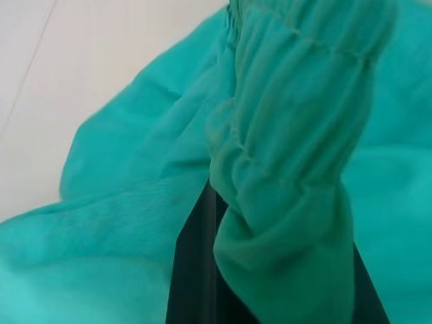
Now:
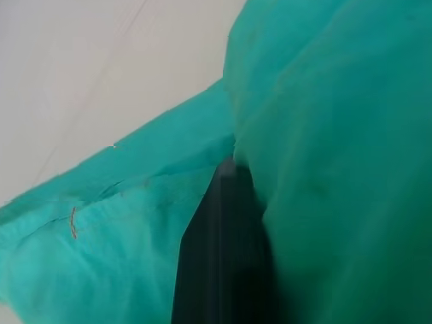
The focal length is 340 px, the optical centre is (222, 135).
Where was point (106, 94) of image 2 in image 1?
[8, 167]
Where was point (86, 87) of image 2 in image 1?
out of view
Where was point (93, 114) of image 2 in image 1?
out of view
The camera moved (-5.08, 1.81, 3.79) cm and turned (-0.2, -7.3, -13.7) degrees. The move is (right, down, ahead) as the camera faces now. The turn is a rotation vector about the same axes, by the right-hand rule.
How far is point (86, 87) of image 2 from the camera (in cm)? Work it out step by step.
In image 1: out of view, so can't triangulate
Depth ~ 26.1 cm
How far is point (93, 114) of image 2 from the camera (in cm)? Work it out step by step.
In image 1: out of view, so can't triangulate
Depth ~ 24.4 cm
